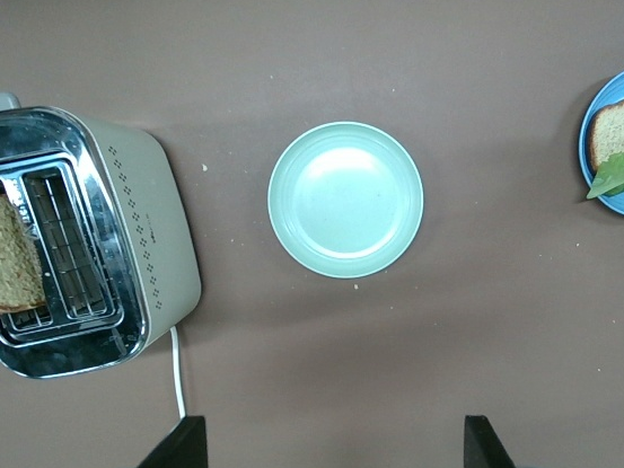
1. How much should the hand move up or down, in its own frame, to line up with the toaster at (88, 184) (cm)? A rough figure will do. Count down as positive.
-11
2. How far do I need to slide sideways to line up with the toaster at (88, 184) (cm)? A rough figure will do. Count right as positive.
-24
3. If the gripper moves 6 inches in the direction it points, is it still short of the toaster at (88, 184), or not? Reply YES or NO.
YES
